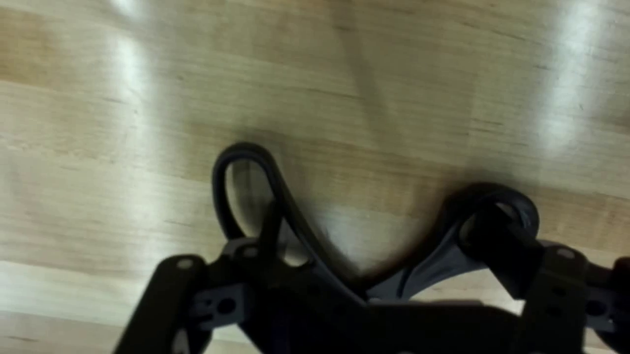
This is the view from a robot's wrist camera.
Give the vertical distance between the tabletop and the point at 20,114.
Around 0.000 meters

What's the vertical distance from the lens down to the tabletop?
Around 0.143 meters

